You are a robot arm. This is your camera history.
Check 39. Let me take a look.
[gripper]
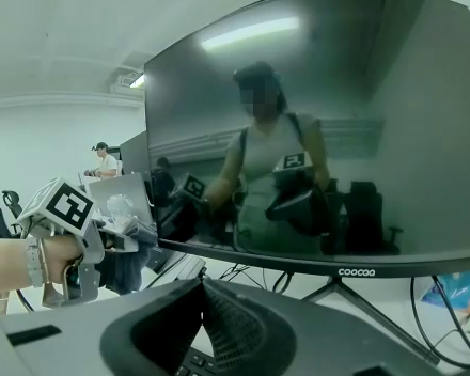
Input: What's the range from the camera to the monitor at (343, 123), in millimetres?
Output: 160 millimetres.
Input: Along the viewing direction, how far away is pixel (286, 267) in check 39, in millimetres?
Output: 184 millimetres.
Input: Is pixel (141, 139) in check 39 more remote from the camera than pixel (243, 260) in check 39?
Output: Yes.
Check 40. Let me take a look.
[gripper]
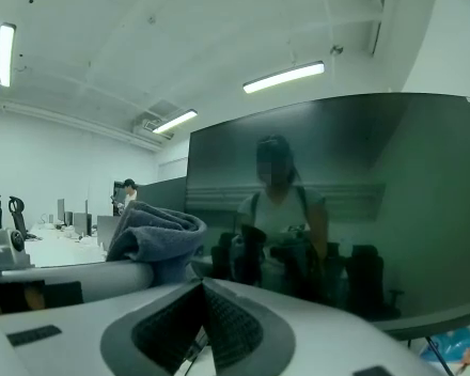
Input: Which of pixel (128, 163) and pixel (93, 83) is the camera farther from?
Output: Pixel (128, 163).
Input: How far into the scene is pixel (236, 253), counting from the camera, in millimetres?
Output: 248 millimetres.
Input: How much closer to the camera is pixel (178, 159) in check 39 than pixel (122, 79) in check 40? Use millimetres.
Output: 2021 millimetres.
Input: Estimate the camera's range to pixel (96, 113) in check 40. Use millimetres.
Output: 2703 millimetres.
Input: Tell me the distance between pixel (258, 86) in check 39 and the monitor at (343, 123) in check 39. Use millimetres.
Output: 106 millimetres.
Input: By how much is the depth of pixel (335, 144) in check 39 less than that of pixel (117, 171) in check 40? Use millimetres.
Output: 2996 millimetres.
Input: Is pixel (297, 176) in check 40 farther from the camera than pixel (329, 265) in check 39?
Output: Yes.
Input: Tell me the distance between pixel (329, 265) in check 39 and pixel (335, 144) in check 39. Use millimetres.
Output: 132 millimetres.
